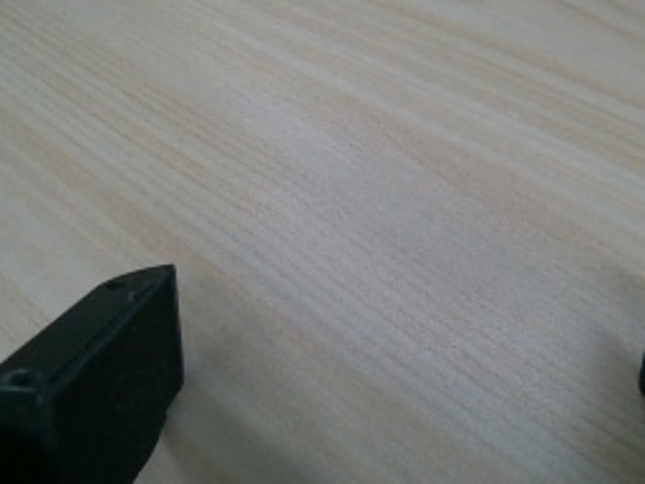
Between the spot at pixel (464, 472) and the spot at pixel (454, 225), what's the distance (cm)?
4.9cm
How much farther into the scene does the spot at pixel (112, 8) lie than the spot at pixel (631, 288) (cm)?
4.9cm
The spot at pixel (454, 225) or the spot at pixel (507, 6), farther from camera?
The spot at pixel (507, 6)
